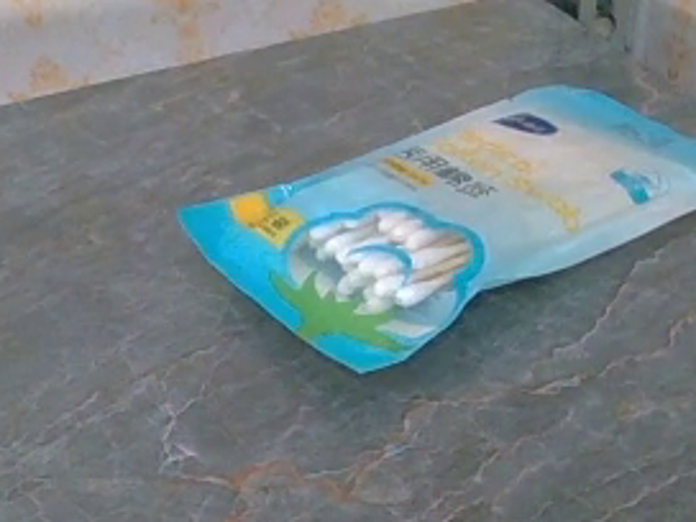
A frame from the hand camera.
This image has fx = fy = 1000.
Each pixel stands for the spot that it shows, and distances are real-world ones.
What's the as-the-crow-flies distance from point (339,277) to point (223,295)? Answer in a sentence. From point (339,277) to point (223,295) it is 1.6 inches.
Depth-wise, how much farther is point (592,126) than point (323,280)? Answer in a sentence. Point (592,126) is more remote from the camera than point (323,280) by 3.2 inches.
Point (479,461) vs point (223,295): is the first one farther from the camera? No
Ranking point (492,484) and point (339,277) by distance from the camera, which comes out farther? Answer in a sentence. From the camera's viewpoint, the farther of point (492,484) and point (339,277) is point (339,277).
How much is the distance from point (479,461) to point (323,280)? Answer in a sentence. The direct distance between point (479,461) and point (323,280) works out to 2.8 inches.
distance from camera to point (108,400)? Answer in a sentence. Point (108,400) has a depth from the camera of 10.7 inches.
